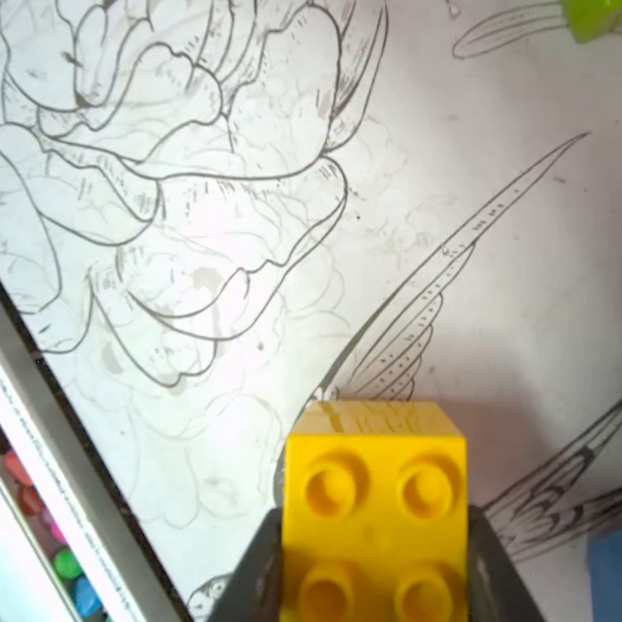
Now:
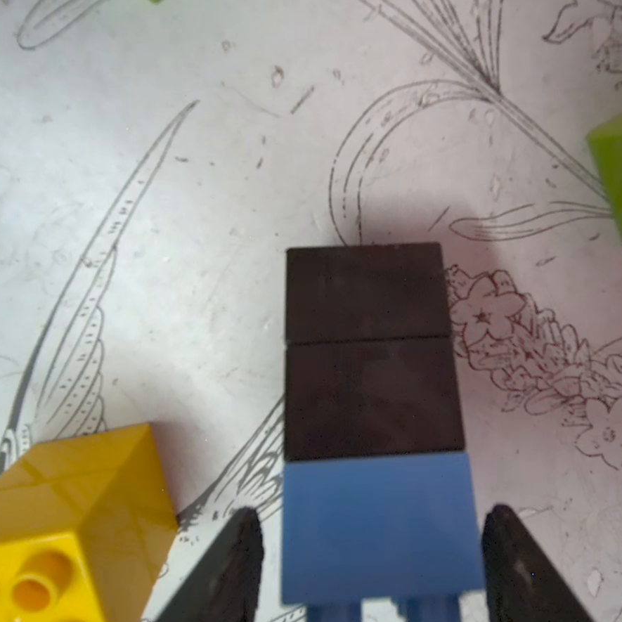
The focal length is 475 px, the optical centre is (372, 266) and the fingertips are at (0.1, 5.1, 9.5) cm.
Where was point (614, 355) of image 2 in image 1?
out of view
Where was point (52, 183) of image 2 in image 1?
[439, 173]
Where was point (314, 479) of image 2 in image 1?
out of view
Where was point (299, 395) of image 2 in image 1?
out of view
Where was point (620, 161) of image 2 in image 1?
out of view
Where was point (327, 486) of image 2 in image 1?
out of view
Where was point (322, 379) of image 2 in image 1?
out of view
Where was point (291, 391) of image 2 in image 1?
out of view
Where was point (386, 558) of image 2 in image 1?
out of view
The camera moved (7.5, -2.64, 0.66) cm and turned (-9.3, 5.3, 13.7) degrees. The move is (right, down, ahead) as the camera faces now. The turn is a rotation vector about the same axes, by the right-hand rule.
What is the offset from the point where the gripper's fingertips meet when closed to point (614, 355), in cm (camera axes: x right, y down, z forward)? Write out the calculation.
In image 1: out of view, so can't triangulate
Depth ≈ 13.3 cm
Right of the camera ≈ 6.8 cm
Down from the camera ≈ 2.3 cm
From the fingertips = (right, down, depth) − fingertips = (6.8, 2.3, 13.3) − (0.1, 5.1, 9.5) = (6.7, -2.8, 3.8) cm
Between the fingers? no
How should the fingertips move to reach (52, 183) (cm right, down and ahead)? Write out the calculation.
In image 1: (439, 173)
Lens distortion: small
With the camera's turn undone = (439, 173) rotated by (9.3, -5.3, -13.7) degrees = (363, 82)
Disparity in x = 363 − 52 = 311 px
Pixels from centre = 363 − 372 = -9 px
Depth = (focal length × move right − pixels from centre × move ahead) ÷ disparity = (475 × 7.5 − (-9) × 0.66) ÷ 311 = (3562.5 − (-5.94)) ÷ 311 = 3568.44 ÷ 311 = 11.5 cm
Right of the camera = (x − centre x) × depth ÷ focal length = (52 − 372) × 11.5 ÷ 475 = -7.7 cm
Down from the camera = (y − centre y) × depth ÷ focal length = (183 − 266) × 11.5 ÷ 475 = -2.0 cm
From the fingertips = (right, down, depth) − fingertips = (-7.7, -2.0, 11.5) − (0.1, 5.1, 9.5) = (-7.8, -7.1, 2.0) cm
Between the fingers? no
